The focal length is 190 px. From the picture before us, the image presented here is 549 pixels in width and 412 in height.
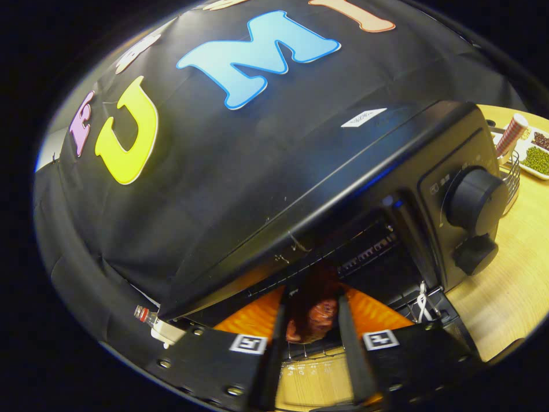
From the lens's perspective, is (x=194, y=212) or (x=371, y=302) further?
(x=194, y=212)

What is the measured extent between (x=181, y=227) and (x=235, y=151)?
11.83 inches

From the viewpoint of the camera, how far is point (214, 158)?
1.283 ft

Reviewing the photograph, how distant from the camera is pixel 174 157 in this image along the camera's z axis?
397 millimetres

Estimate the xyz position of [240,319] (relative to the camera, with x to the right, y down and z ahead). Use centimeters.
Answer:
(-2.2, 7.1, 8.5)

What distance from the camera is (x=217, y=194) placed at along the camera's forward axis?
1.431 ft

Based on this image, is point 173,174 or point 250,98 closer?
point 250,98

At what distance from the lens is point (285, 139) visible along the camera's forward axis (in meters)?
0.357

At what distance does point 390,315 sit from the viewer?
0.222 feet

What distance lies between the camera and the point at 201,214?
1.549 feet

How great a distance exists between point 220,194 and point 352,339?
0.425 meters

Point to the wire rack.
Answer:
[420,302]

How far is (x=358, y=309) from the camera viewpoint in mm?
82

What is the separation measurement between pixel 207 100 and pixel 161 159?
201 mm

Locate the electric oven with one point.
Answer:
(339, 189)

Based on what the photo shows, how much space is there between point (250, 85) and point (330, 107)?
0.177m

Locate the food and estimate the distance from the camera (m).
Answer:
[314, 318], 0.098 m

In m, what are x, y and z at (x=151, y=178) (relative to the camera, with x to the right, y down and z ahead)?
(-0.349, -0.086, 0.428)

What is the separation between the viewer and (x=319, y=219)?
66mm

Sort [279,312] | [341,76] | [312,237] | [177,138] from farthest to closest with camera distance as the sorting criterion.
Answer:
[177,138] → [341,76] → [279,312] → [312,237]
